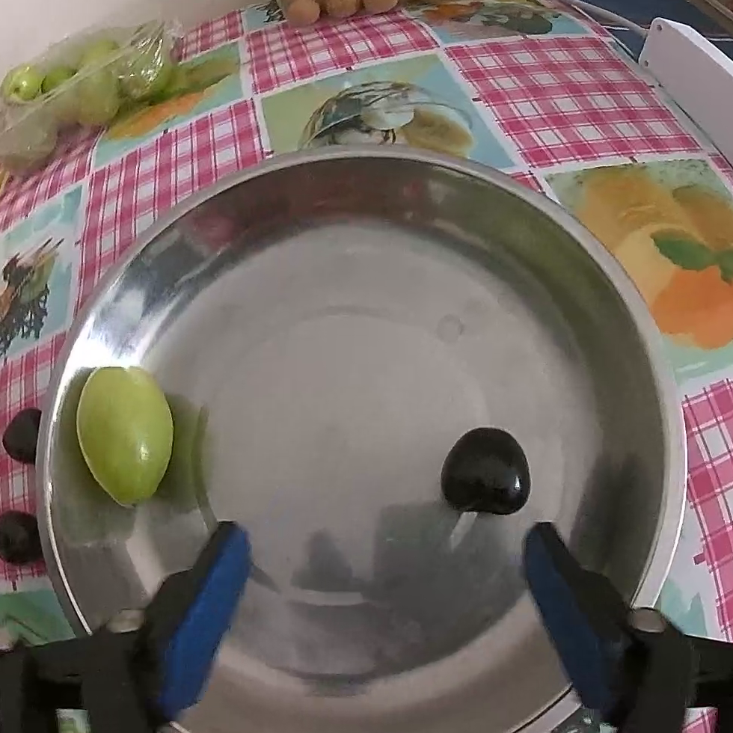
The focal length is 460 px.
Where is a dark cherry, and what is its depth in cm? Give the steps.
Position in the image: (485, 472)
Edge pixels: (440, 471), (529, 471)
Span in the image = 529 - 440 = 89 px
Real span ~ 2.8 cm
Depth = focal length * real span / span in the image = 460 * 2.8 / 89 = 14.5 cm
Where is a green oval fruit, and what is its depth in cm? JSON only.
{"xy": [124, 444], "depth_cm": 14.3}
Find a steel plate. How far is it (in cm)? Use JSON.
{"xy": [609, 286], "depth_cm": 13.7}
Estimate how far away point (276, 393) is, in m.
0.174
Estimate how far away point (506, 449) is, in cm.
13.7
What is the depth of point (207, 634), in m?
0.077
